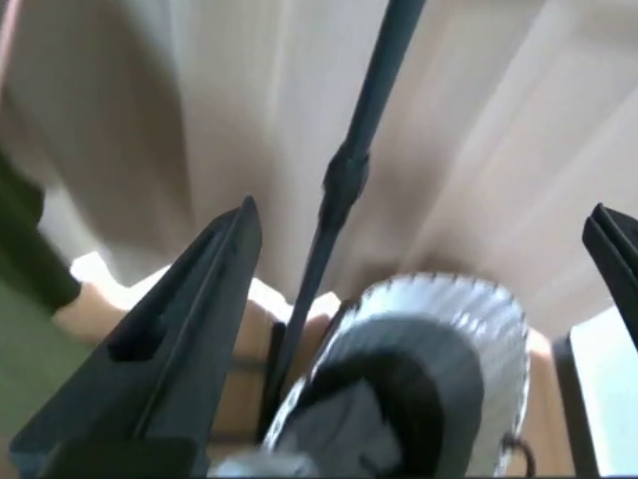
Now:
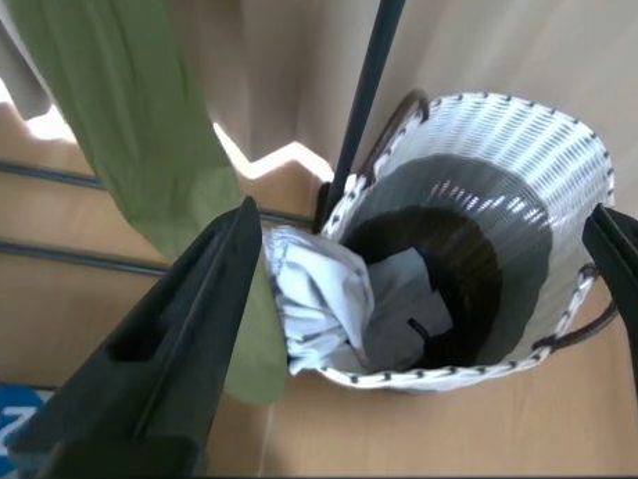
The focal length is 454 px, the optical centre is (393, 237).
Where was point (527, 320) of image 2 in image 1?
[463, 467]
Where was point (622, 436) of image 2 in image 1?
out of view
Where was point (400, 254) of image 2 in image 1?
[350, 388]
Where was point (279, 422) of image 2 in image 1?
out of view
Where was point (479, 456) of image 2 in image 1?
out of view
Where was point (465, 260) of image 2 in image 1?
[411, 389]
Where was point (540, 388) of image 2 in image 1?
out of view
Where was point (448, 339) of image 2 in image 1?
[398, 470]
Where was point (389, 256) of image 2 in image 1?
[340, 390]
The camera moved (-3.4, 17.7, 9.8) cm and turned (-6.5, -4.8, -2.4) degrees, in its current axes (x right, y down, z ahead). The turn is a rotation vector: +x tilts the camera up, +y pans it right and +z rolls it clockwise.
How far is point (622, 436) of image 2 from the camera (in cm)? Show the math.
Same point in image 1: out of view, so can't triangulate
Estimated depth ≈ 95.0 cm
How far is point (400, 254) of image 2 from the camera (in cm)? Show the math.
Same point in image 1: (350, 388)
Lens distortion: small
With the camera's turn undone = (350, 388) rotated by (6.5, 4.8, 2.4) degrees = (384, 331)
Shift in y = 331 - 254 = 77 px
Pixels from centre = 331 - 237 = 94 px
Depth = (focal length × move down - pixels from centre × move ahead) / shift = (454 × 17.7 - 94 × 9.8) / 77 = (8035.8 - 921.2) / 77 = 7114.6 / 77 = 92.4 cm
